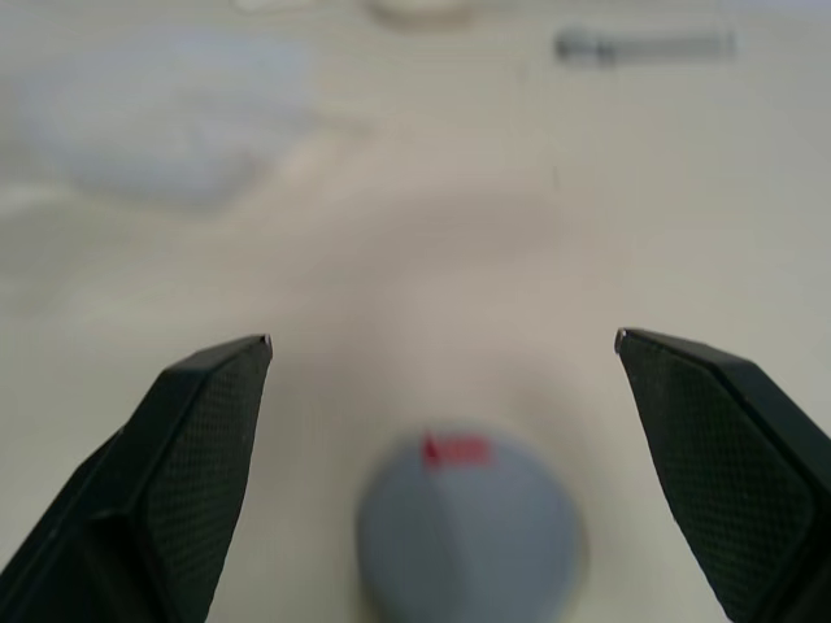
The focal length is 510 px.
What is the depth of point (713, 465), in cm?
7.1
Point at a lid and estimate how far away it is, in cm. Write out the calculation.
Location: (466, 535)
Endpoints: (356, 525), (581, 525)
Apparent size = 581 - 356 = 225 px
Real size: about 5.1 cm
Depth = focal length * real size / apparent size = 510 * 5.1 / 225 = 11.6 cm
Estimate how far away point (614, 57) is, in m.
0.423
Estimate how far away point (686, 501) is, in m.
0.077
